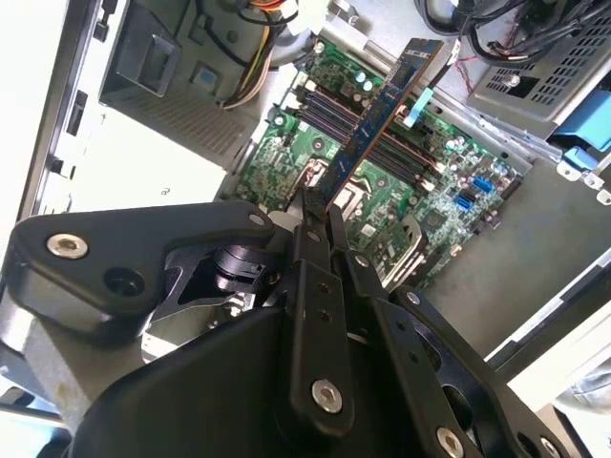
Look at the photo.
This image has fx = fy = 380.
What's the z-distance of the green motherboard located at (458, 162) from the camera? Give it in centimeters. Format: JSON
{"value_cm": 37.0}
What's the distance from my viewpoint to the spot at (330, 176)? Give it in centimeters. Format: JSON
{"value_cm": 16.2}
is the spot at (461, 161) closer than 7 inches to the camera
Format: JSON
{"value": false}
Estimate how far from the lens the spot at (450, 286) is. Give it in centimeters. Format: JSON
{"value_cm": 40.4}
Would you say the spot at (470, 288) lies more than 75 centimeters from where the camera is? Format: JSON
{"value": false}
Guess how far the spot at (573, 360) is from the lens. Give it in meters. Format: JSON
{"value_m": 0.274}
